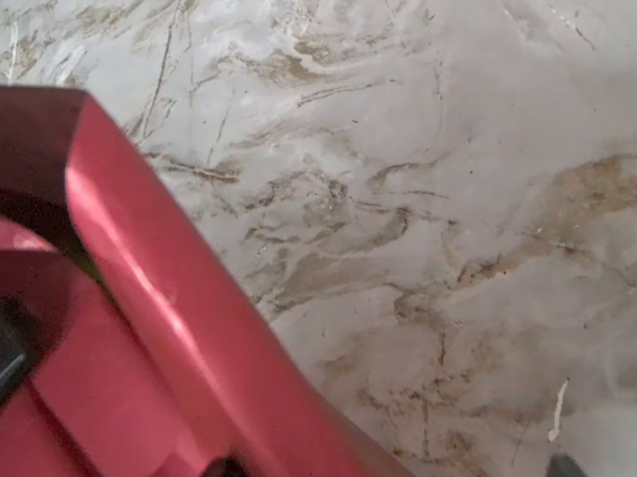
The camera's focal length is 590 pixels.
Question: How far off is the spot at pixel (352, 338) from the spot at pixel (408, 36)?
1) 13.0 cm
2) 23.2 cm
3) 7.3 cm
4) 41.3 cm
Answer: 1)

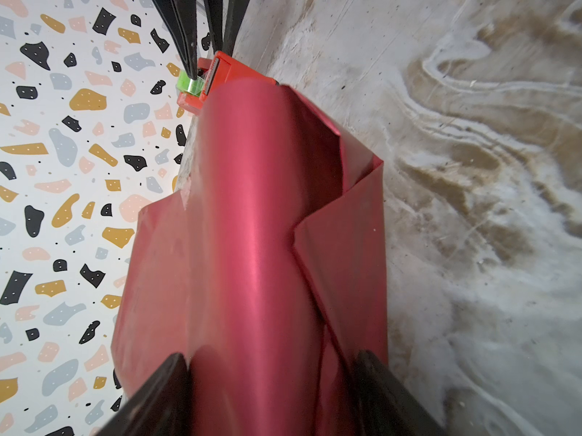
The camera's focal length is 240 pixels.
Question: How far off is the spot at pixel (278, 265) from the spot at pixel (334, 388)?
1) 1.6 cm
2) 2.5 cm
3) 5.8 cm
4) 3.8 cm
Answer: 4)

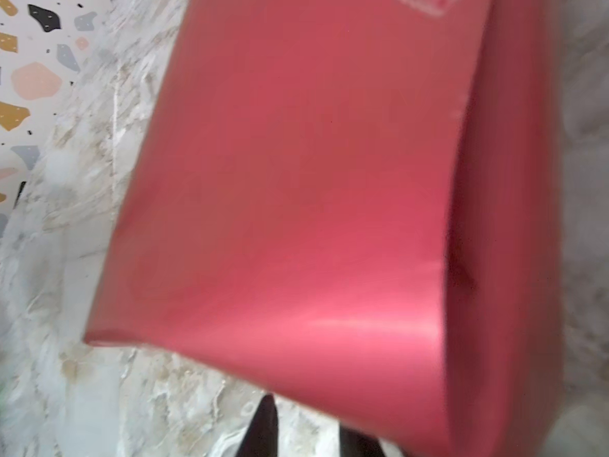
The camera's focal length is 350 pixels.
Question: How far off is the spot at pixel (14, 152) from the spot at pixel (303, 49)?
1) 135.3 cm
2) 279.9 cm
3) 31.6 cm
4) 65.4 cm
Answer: 4)

